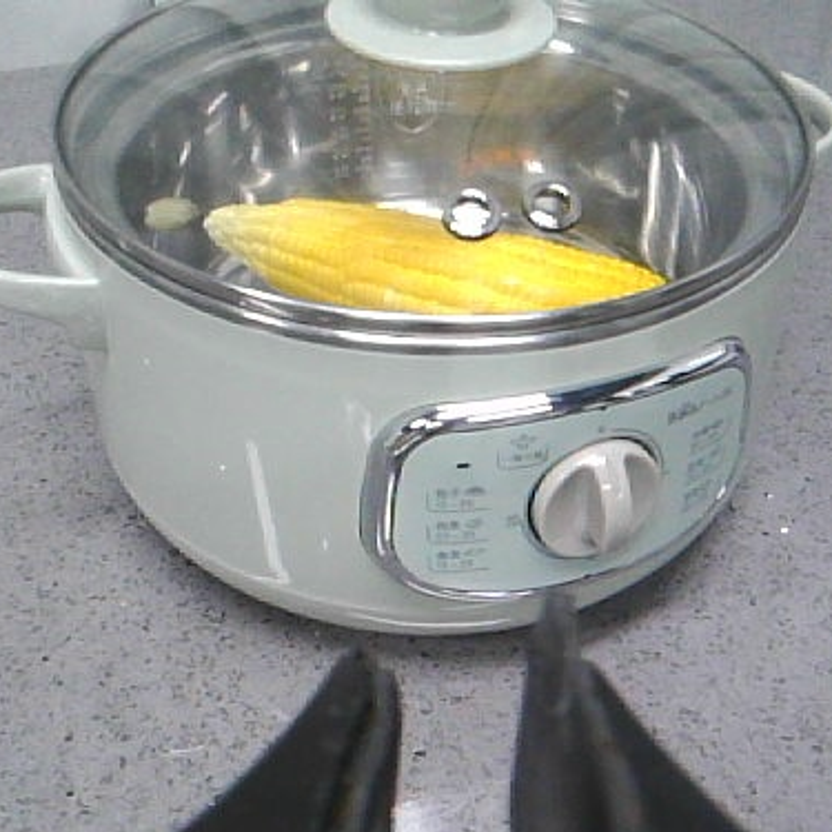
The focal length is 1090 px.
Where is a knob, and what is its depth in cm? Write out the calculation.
Pixel: (595, 498)
Edge pixels: (535, 531), (658, 469)
Apparent span = sqrt((658 - 535)**2 + (531 - 469)**2) = 138 px
Physical span ~ 3.9 cm
Distance = focal length * physical span / apparent span = 1090 * 3.9 / 138 = 30.8 cm
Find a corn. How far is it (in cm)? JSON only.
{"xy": [369, 256], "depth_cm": 38.0}
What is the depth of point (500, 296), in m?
0.359
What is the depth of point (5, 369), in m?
0.464
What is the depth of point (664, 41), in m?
0.395
